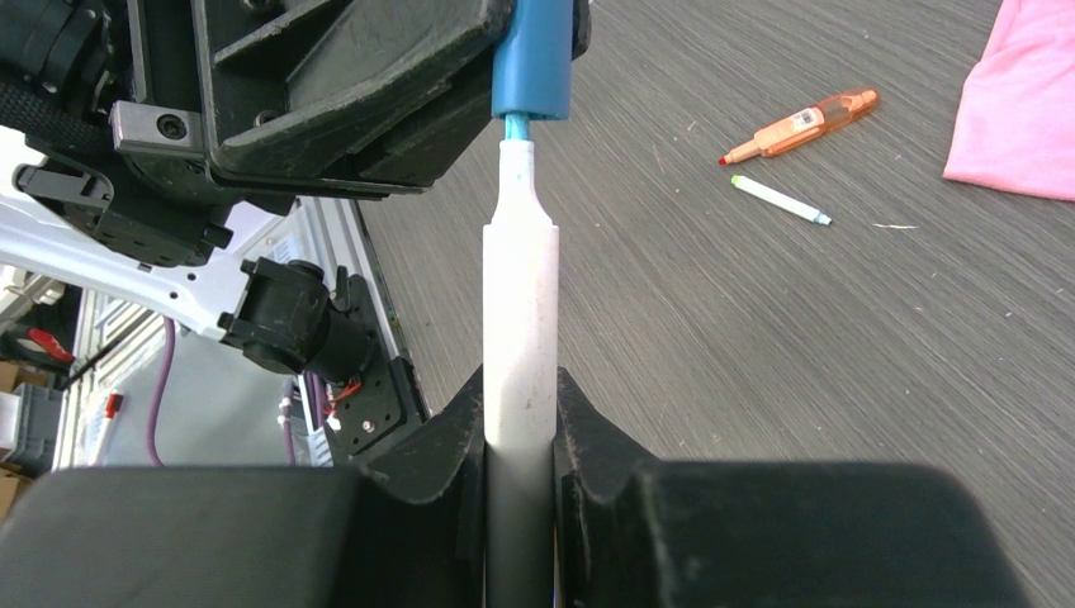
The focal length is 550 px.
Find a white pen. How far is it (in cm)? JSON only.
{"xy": [522, 317], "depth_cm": 9.0}
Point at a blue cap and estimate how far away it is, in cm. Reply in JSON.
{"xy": [533, 63], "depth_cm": 8.2}
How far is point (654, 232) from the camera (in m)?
0.451
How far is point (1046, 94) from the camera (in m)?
0.340
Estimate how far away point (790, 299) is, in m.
0.376
